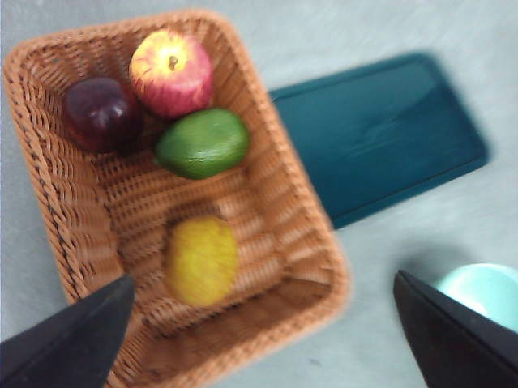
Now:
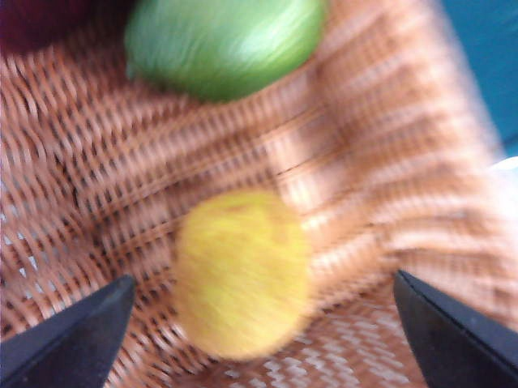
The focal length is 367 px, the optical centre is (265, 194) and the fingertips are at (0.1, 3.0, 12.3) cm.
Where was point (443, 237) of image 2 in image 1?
[307, 248]
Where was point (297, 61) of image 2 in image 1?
[234, 162]
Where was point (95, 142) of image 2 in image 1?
[127, 198]
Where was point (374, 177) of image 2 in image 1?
[275, 222]
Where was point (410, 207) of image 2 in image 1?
[293, 236]
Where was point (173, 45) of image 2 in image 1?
[178, 150]
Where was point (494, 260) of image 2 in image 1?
[327, 253]
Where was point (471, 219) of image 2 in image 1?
[317, 233]
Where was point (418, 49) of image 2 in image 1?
[288, 156]
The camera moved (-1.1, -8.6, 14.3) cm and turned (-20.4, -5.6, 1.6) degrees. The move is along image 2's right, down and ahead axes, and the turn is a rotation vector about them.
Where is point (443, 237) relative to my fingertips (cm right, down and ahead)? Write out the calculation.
Same point in image 1: (307, 248)
Lens distortion: small
Corrected for the turn = (307, 248) rotated by (20.4, 5.6, -1.6) degrees = (345, 114)
Parallax in y = 114 - 237 = -123 px
Pixels from centre = 114 - 194 = -80 px
Depth = (focal length * move down - pixels from centre * move ahead) / parallax = (367 * (-8.6) - (-80) * 14.3) / (-123) = (-3156.2 - (-1144)) / (-123) = -2012.2 / (-123) = 16.4 cm
Right of the camera = (x - centre x) * depth / focal length = (443 - 265) * 16.4 / 367 = 8.0 cm
Down from the camera = (y - centre y) * depth / focal length = (237 - 194) * 16.4 / 367 = 1.9 cm
Offset = (right, down, depth) - fingertips = (8.0, 1.9, 16.4) - (0.1, 3.0, 12.3) = (7.9, -1.1, 4.1) cm
Would closing now pinch that exact spot? no
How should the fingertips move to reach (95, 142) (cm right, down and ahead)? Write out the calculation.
Same point in image 1: (127, 198)
Lens distortion: small
Corrected for the turn = (127, 198) rotated by (20.4, 5.6, -1.6) degrees = (158, 68)
Parallax in y = 68 - 142 = -74 px
Pixels from centre = 68 - 194 = -126 px
Depth = (focal length * move down - pixels from centre * move ahead) / parallax = (367 * (-8.6) - (-126) * 14.3) / (-74) = (-3156.2 - (-1801.8)) / (-74) = -1354.4 / (-74) = 18.3 cm
Right of the camera = (x - centre x) * depth / focal length = (95 - 265) * 18.3 / 367 = -8.5 cm
Down from the camera = (y - centre y) * depth / focal length = (142 - 194) * 18.3 / 367 = -2.6 cm
Offset = (right, down, depth) - fingertips = (-8.5, -2.6, 18.3) - (0.1, 3.0, 12.3) = (-8.6, -5.6, 6.0) cm
Would closing now pinch that exact spot? no
